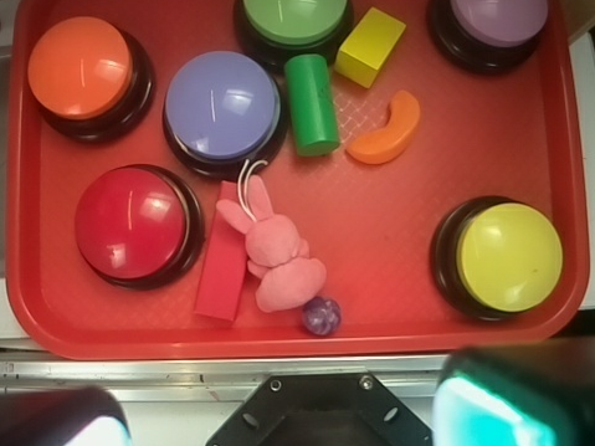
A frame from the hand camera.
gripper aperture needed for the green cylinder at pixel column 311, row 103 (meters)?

Approximately 0.030 m.

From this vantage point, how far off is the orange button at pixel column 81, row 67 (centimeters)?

Approximately 26.7 cm.

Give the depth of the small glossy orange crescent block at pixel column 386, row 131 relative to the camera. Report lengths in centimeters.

Approximately 28.2 cm.

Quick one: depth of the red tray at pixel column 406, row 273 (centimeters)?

Approximately 29.0 cm.

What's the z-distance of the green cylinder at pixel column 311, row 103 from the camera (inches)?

Approximately 10.5 in.

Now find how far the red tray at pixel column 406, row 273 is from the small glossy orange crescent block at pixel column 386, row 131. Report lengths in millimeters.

Approximately 101 mm.

